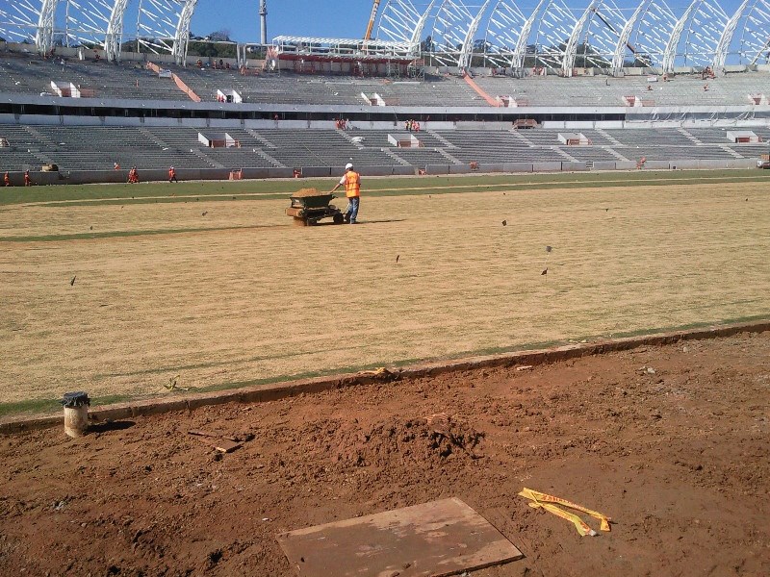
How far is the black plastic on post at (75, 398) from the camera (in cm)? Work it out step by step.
Edge pixels: (60, 402), (90, 400)
Real size ≈ 23.6 cm
Size in the image = √((90 − 60)² + (402 − 400)²) = 30 px
Focal length ≈ 750 px
Depth = focal length × real size ÷ size in the image = 750 × 23.6 ÷ 30 = 590.0 cm
